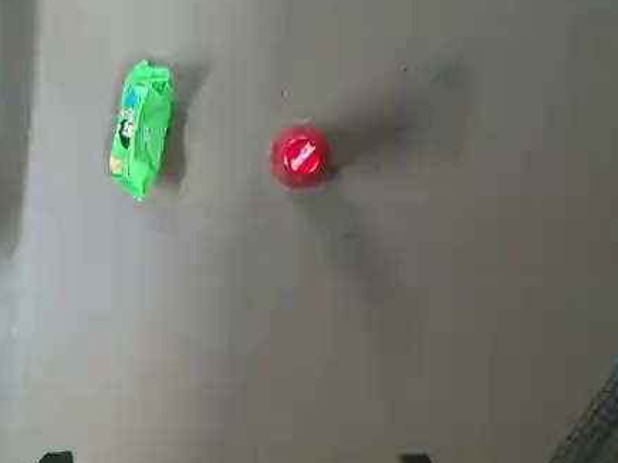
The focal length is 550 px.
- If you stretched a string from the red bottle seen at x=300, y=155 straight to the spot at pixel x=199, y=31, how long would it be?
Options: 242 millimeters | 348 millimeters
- 242 millimeters
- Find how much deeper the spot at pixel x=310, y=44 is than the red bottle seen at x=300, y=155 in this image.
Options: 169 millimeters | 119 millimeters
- 169 millimeters
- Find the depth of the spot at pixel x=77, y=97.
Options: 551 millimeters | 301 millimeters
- 551 millimeters
